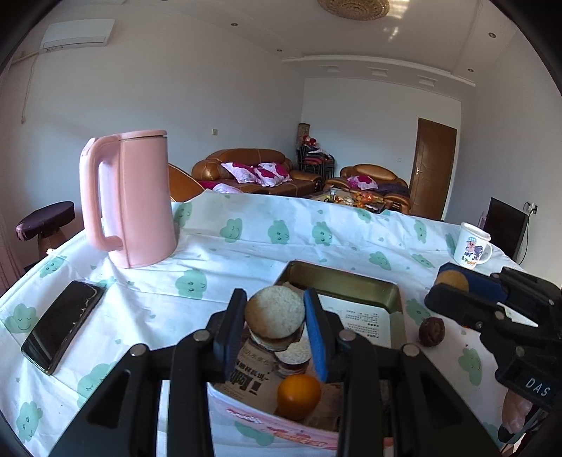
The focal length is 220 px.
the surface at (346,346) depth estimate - 0.072 meters
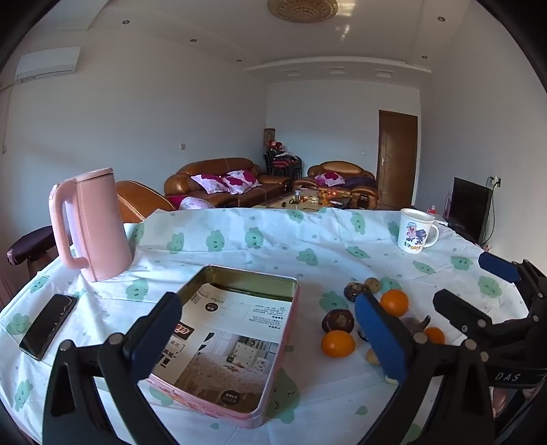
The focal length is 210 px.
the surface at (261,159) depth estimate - 4.595 meters
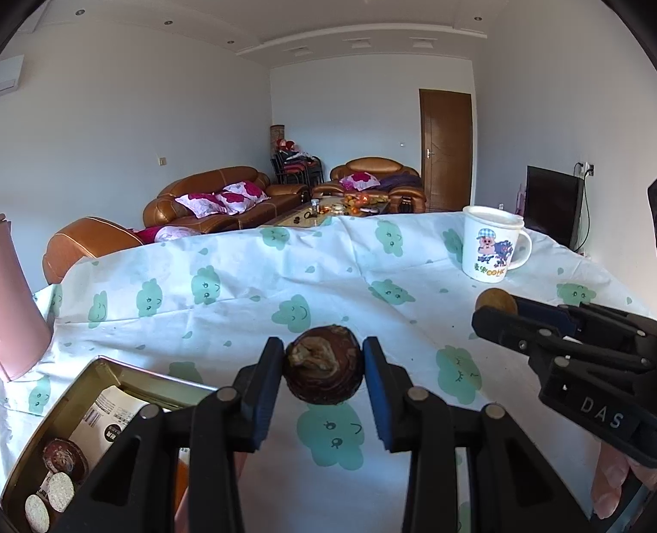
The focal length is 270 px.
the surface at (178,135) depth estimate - 2.440 meters
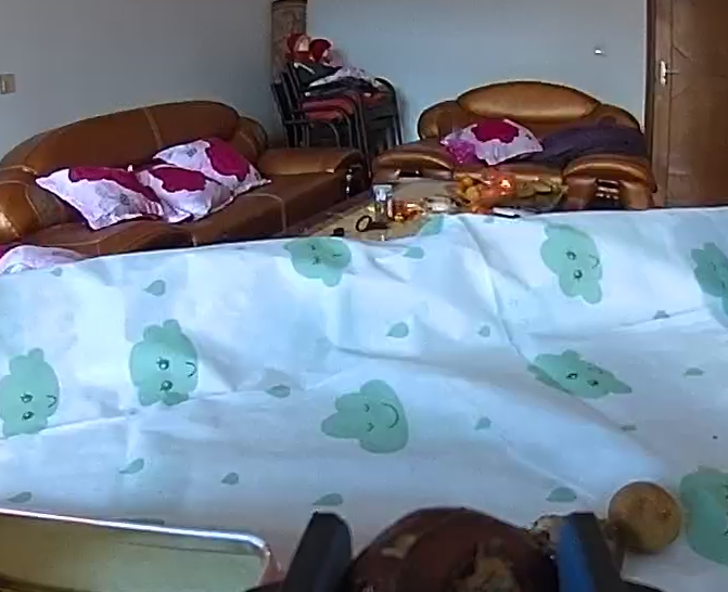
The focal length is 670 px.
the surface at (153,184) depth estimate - 2.690 meters
